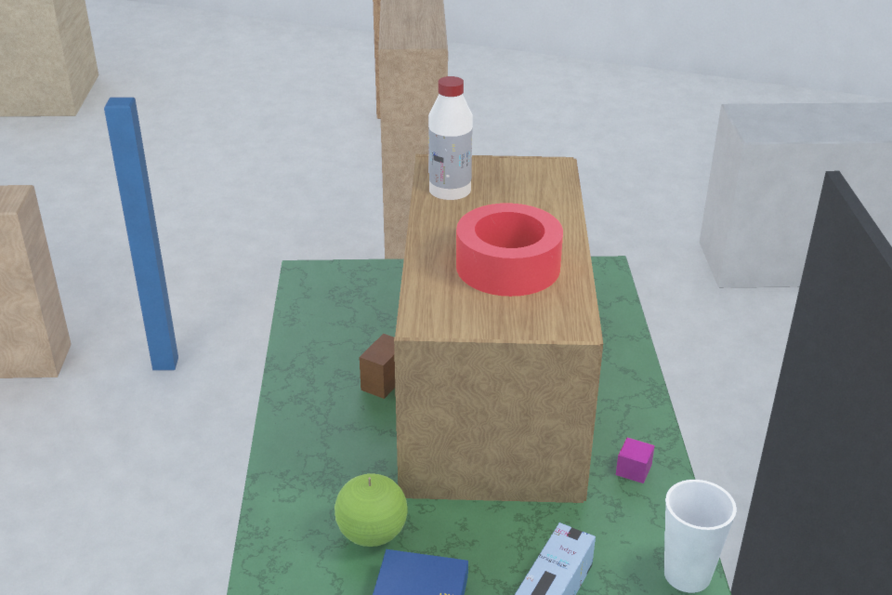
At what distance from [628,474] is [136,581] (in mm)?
1359

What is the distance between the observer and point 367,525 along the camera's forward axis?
3.705ft

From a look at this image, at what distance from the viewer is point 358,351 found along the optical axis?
145.1cm

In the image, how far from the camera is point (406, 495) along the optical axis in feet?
4.027

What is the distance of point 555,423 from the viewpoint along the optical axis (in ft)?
3.810

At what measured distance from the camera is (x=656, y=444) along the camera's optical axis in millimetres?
1305

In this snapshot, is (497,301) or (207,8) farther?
(207,8)

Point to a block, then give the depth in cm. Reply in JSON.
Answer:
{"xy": [378, 367], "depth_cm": 134.8}

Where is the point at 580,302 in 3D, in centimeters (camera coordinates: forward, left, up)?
(116.3, -14.2, -0.5)

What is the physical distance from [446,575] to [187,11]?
4304 mm

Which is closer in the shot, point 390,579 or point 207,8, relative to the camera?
point 390,579

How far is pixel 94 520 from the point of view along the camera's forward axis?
7.842ft

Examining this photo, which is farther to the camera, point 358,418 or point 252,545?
point 358,418

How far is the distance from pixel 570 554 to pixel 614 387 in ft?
1.100

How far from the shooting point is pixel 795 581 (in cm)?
174.1

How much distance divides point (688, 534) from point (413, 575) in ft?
0.902

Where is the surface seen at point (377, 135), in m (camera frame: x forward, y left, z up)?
(3.934, 0.244, 0.579)

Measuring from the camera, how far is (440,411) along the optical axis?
45.54 inches
